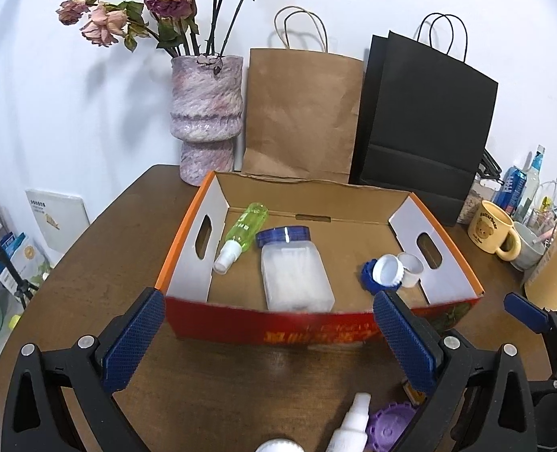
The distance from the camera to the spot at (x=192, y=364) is 0.187 m.
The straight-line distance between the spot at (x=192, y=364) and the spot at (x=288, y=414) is 0.095 m.
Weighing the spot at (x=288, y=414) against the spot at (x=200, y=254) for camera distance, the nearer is the spot at (x=288, y=414).
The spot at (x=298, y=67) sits 0.353 m from the camera.
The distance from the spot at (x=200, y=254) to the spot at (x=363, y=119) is 0.339 m.
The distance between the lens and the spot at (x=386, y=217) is 0.395 m.
